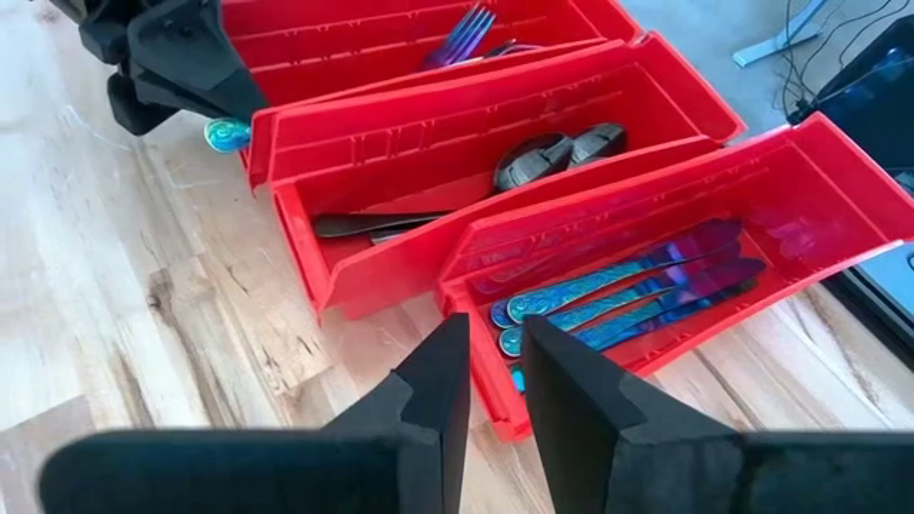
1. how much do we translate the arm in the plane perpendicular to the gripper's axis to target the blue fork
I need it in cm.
Move the gripper 0.4 centimeters left and 8.8 centimeters up.
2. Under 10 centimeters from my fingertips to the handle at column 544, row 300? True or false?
false
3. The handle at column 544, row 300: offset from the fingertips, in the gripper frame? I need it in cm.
In the end effector's own frame, reaching the handle at column 544, row 300 takes a move of 5.2 centimeters right, 8.9 centimeters down and 19.9 centimeters forward.
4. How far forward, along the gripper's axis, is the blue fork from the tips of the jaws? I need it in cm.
Still 30.1 centimeters.
